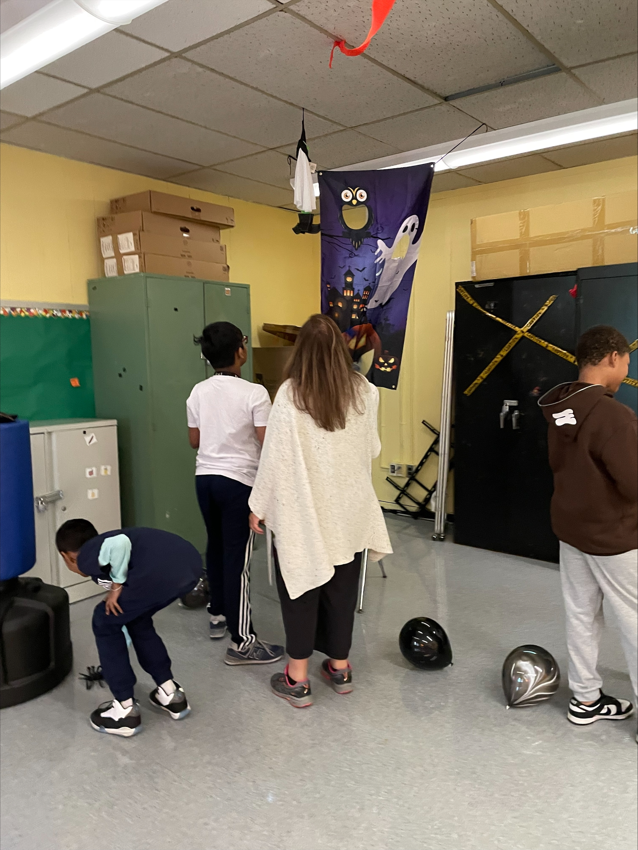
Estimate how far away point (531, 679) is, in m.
2.434
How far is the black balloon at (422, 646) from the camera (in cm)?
270.3
